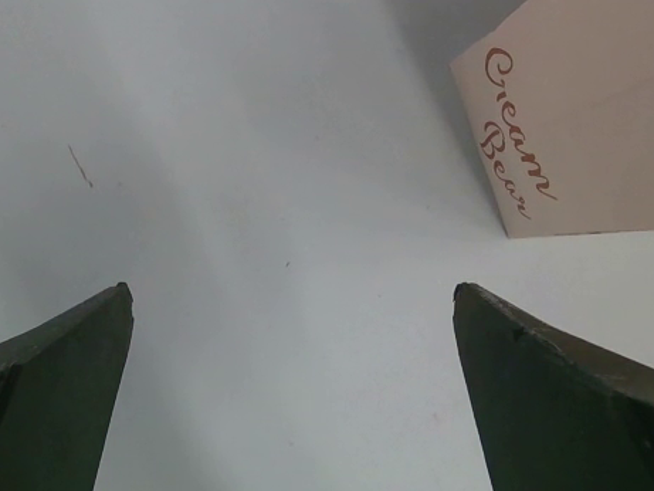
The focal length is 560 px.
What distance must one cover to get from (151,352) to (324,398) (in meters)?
0.10

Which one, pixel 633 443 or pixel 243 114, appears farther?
pixel 243 114

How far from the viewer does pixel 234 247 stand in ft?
1.00

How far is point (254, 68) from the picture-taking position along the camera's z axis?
0.31 meters

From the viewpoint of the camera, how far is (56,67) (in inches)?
11.33

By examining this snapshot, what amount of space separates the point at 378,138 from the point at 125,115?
14.2cm

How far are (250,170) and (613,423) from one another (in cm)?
25.3

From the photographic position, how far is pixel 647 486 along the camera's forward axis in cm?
7.1

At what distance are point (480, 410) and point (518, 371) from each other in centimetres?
2.7

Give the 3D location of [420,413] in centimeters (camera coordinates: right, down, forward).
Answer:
(5.4, 9.7, 32.4)

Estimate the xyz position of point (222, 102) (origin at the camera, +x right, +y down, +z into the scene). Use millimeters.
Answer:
(-59, -80, 305)

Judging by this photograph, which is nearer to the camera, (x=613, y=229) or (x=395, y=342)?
(x=613, y=229)

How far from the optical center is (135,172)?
295mm

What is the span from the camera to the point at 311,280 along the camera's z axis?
31.3cm

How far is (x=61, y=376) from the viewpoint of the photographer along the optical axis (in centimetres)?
10.4

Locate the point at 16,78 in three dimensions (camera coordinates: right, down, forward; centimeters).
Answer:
(-16.6, -8.9, 28.4)

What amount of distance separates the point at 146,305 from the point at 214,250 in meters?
0.05

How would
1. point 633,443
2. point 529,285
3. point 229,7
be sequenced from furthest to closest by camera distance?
point 529,285 > point 229,7 > point 633,443

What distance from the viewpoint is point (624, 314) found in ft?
1.15

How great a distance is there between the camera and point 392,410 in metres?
0.32

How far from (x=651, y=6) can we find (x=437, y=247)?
0.18m

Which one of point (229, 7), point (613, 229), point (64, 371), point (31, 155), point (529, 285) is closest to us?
point (64, 371)
